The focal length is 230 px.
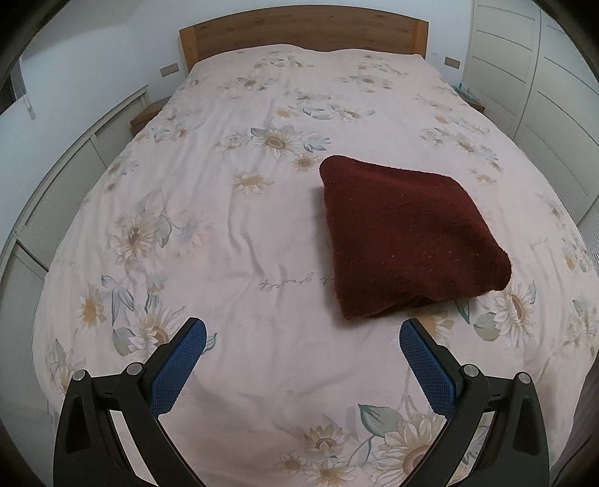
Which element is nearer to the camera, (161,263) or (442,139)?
(161,263)

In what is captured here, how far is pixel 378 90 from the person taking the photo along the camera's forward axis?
0.725 meters

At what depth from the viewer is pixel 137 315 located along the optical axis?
0.248 m

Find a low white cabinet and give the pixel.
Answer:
[56, 195]

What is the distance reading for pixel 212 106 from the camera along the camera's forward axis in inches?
26.92

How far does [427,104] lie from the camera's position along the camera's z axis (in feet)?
2.185

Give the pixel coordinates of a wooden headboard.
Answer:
(303, 36)

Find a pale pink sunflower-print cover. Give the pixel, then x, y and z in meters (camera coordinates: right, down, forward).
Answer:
[224, 209], at (-0.122, -0.070, 0.353)

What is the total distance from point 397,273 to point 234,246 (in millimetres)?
211

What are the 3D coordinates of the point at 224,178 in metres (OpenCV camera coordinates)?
(-0.142, -0.140, 0.402)

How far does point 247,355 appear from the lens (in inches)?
8.85

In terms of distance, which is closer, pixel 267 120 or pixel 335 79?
pixel 267 120

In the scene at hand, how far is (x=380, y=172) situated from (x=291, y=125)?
0.316m

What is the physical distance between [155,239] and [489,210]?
61.7 centimetres

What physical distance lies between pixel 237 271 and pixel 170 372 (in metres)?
0.220

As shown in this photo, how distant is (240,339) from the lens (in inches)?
9.25

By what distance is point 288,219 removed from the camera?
335 millimetres

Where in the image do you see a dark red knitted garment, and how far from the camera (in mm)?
(407,235), 251 mm

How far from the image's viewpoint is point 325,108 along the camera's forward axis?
0.587 metres

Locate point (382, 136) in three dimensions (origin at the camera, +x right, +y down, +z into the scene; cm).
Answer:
(19.7, -28.1, 47.8)

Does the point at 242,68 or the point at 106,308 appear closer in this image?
the point at 106,308
